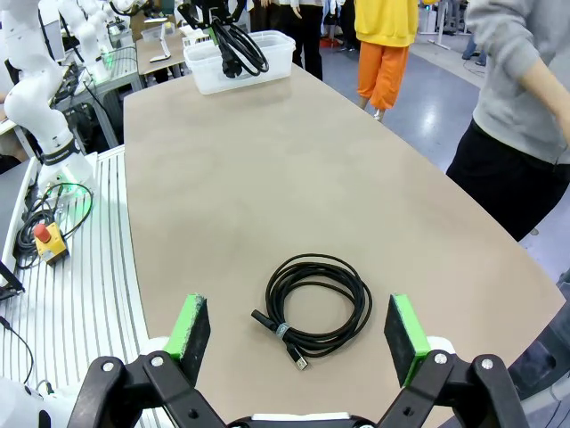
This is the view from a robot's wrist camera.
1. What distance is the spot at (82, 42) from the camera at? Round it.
around 140 cm
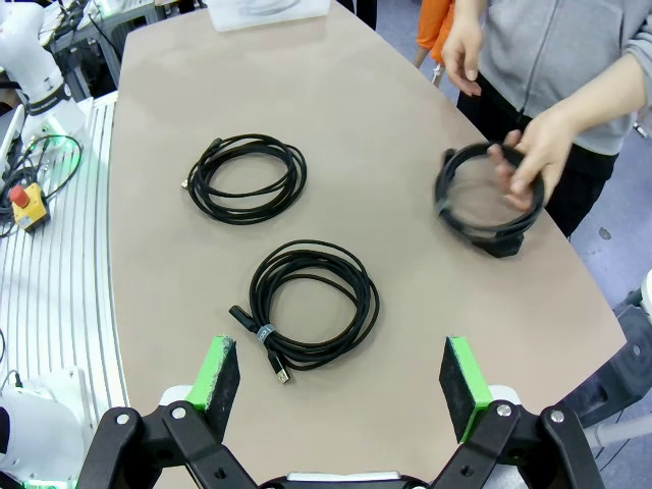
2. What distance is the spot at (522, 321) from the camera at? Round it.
around 39 cm
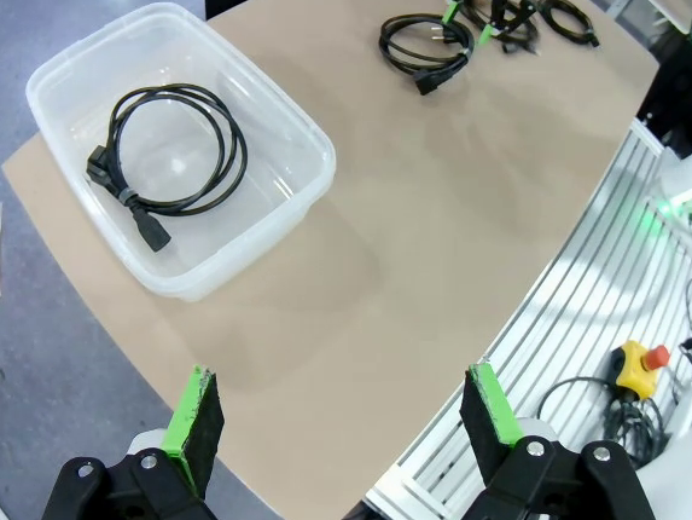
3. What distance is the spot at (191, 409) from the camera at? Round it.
around 12 cm
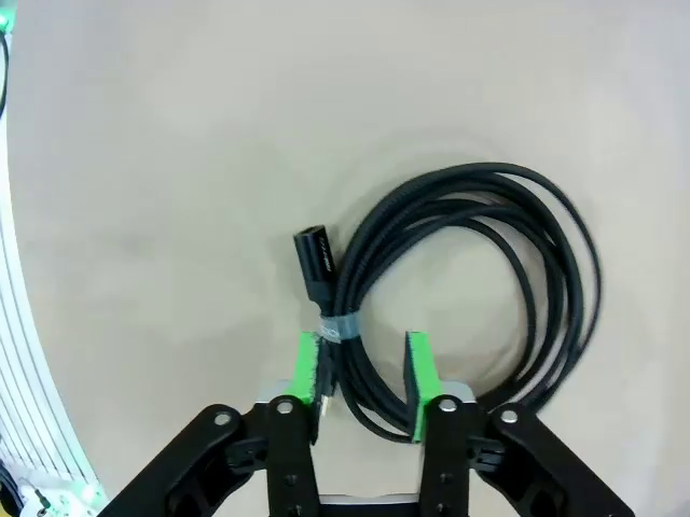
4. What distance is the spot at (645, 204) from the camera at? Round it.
around 18 cm
